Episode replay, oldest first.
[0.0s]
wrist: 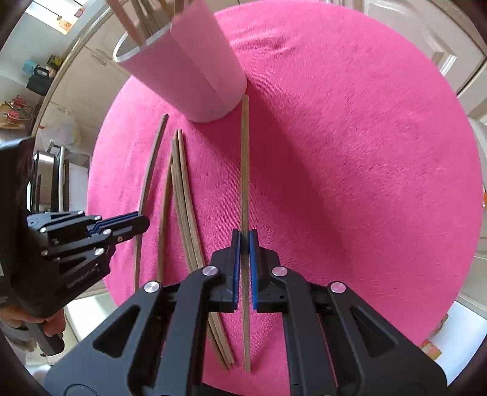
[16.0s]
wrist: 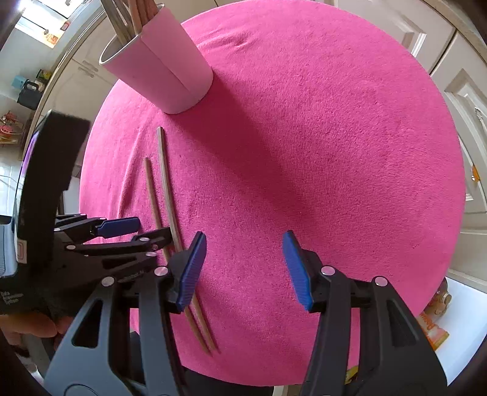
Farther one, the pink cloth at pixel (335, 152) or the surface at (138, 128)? surface at (138, 128)
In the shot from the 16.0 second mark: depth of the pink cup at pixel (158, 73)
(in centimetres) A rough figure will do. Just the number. 13
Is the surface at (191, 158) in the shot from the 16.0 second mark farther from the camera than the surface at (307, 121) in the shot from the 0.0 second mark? Yep
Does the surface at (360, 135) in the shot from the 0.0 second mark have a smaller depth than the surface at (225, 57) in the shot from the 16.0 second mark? Yep
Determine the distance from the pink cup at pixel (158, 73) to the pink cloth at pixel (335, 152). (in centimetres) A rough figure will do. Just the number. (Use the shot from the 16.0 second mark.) 17
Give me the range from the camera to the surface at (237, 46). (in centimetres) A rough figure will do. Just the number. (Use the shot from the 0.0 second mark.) 18
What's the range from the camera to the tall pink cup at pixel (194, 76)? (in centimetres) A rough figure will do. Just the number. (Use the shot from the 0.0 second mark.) 12
